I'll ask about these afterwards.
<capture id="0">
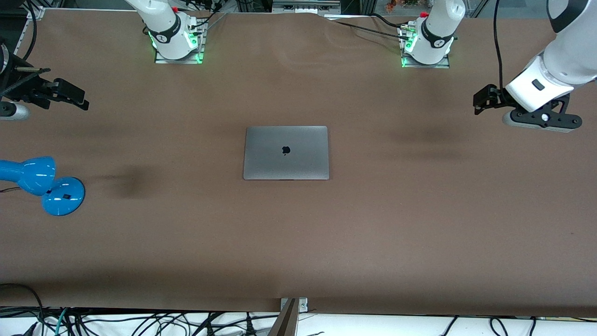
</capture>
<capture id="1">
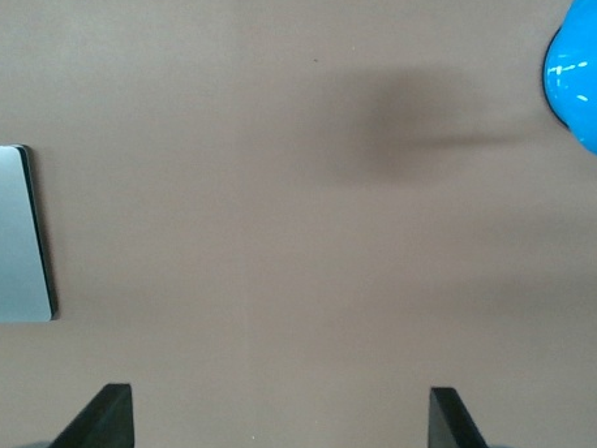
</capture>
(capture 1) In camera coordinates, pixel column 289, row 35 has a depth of 53 centimeters.
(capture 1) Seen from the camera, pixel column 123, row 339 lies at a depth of 62 centimeters.
